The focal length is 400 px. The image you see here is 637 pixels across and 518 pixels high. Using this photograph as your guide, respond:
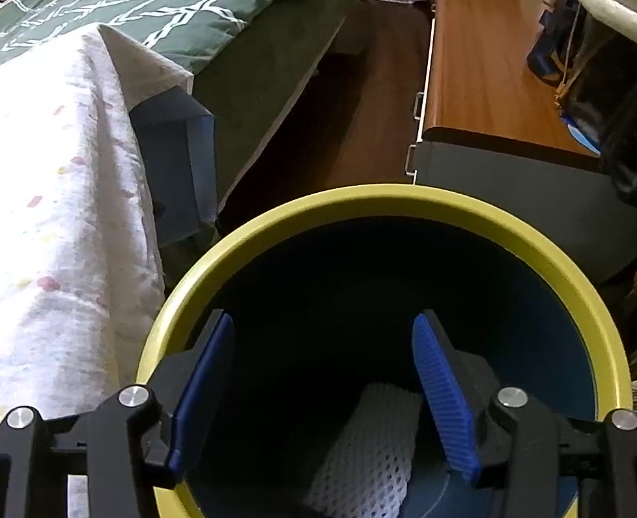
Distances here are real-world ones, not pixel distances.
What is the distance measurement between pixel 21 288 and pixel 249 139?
2.896ft

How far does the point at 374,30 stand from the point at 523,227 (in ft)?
7.749

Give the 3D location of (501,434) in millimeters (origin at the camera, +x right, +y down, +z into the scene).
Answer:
(38, 37, 71)

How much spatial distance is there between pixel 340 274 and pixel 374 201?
54mm

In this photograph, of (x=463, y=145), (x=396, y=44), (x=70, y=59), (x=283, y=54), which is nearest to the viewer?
(x=70, y=59)

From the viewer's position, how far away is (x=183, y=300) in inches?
7.61

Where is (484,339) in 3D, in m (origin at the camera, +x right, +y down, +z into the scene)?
(0.112, 0.057, 0.252)

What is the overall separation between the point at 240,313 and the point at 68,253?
10.3 cm

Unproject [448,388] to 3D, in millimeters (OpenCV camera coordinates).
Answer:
(30, 31, 88)

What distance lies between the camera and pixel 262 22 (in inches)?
35.18

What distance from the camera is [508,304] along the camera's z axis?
0.742 ft

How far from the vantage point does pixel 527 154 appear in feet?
1.509

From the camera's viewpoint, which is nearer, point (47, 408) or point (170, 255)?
point (47, 408)

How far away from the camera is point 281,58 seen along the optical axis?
105.2cm

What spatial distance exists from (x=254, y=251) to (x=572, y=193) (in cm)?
46.5

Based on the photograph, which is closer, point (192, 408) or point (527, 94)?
point (192, 408)

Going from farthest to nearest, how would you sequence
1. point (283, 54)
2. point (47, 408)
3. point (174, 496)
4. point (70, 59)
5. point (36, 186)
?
point (283, 54) → point (70, 59) → point (36, 186) → point (174, 496) → point (47, 408)

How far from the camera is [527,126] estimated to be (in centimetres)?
47.0

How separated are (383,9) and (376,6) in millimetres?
73

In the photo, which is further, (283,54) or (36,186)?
(283,54)

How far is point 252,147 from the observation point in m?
0.989

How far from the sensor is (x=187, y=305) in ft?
0.636

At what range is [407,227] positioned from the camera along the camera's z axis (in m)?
0.237
